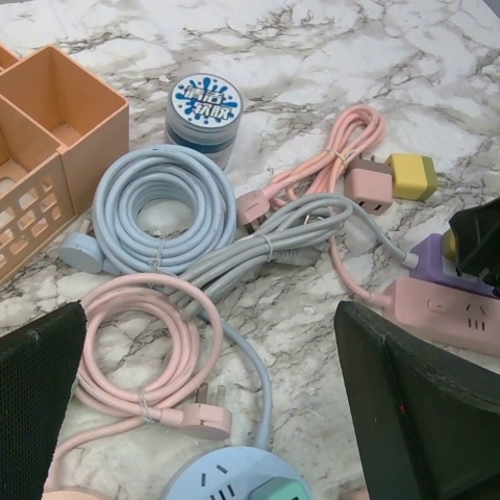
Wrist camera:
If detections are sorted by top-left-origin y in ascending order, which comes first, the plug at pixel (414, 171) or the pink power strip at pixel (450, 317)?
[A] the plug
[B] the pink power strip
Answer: A
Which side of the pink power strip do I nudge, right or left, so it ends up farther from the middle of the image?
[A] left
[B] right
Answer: A
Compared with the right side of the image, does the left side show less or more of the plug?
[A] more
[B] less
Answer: B
